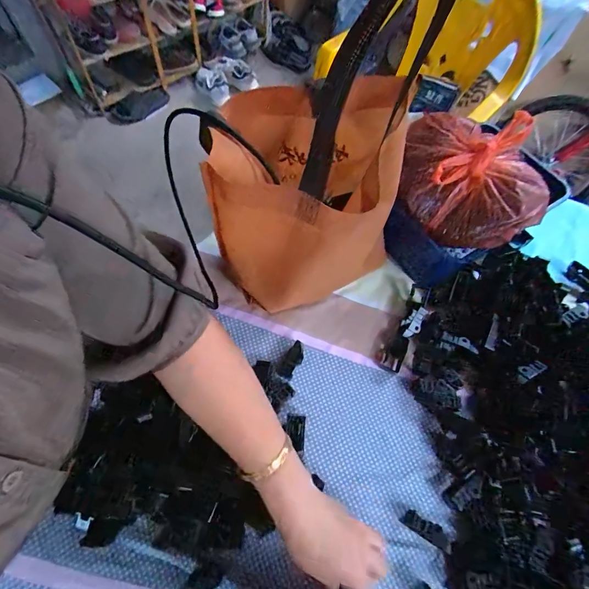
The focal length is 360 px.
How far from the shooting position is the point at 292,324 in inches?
19.67

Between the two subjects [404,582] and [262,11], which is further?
[262,11]

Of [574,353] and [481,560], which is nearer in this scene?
[481,560]

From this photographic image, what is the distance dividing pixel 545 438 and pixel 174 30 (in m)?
2.284

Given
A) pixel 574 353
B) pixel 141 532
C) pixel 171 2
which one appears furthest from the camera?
pixel 171 2

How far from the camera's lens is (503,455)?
1.360 ft

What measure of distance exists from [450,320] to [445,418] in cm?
12.6

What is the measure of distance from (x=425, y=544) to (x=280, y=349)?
27.1 cm

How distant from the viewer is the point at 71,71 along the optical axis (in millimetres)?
1756

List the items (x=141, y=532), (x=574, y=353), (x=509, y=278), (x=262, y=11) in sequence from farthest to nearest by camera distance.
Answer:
(x=262, y=11), (x=509, y=278), (x=574, y=353), (x=141, y=532)

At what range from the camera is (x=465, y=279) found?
0.510 m

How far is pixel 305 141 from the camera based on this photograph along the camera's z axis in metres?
0.414

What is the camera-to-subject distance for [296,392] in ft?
1.486

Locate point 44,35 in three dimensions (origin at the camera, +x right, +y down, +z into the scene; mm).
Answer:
(-1152, -1195, 1650)

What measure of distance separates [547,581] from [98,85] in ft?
7.791

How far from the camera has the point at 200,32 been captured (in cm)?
189.0

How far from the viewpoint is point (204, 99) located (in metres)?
1.997

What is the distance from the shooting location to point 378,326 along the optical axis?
1.631ft

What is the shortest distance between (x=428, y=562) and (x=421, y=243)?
374 mm

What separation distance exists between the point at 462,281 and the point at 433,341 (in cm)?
10.4

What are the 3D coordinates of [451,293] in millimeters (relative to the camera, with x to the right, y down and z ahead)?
(220, -2, 501)

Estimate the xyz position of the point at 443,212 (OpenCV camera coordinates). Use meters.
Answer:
(0.191, -0.105, 0.459)

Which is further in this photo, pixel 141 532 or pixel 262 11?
pixel 262 11
